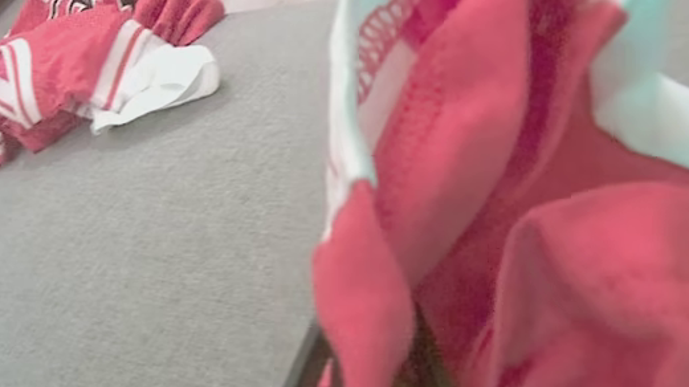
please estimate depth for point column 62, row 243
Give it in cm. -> 36.5 cm or so.
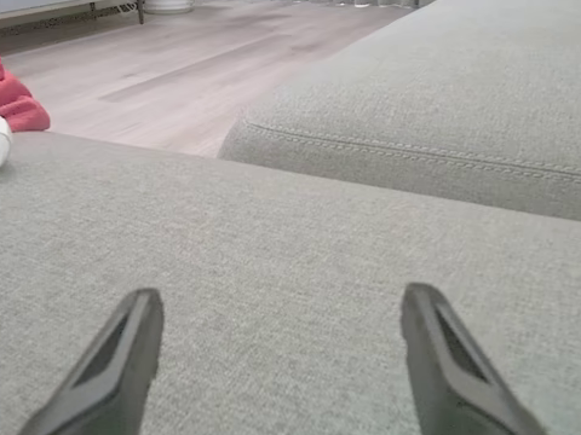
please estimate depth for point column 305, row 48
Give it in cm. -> 249.4 cm or so.
